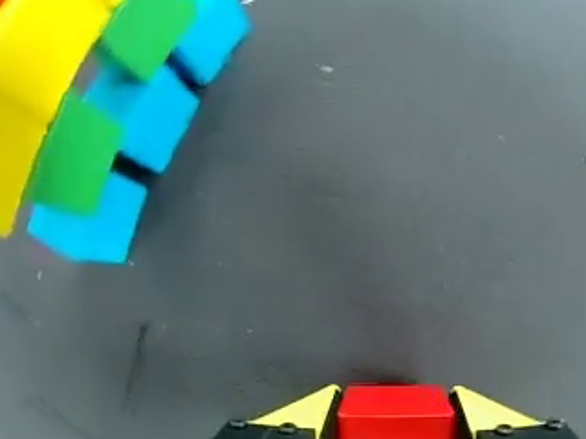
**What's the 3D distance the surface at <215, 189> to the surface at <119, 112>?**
Close to 0.044 meters.

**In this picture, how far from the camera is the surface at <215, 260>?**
It's 0.133 meters away.

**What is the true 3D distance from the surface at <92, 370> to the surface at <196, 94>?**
0.119 meters

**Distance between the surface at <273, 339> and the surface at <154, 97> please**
roughly 0.090 meters

